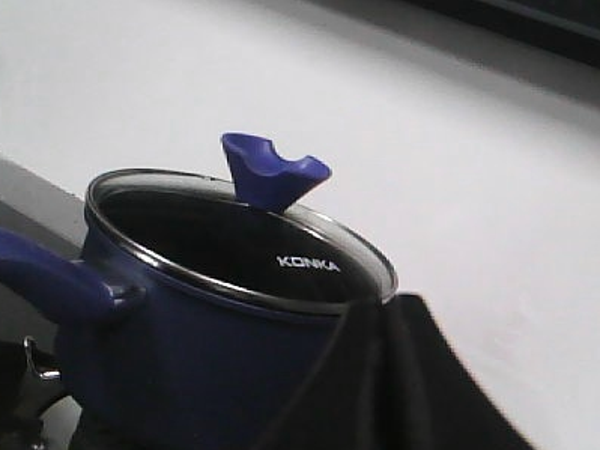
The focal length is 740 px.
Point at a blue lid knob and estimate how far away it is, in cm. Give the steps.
Pixel: (271, 182)
Opposite edges: (256, 207), (276, 154)
Size in the image = √((276 - 256)² + (207 - 154)²) = 57 px
Physical size ≈ 3.1 cm
Depth = focal length · physical size / size in the image = 740 · 3.1 / 57 = 40.2 cm
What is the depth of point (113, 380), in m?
0.352
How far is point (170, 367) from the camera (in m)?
0.343
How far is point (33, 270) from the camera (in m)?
0.289
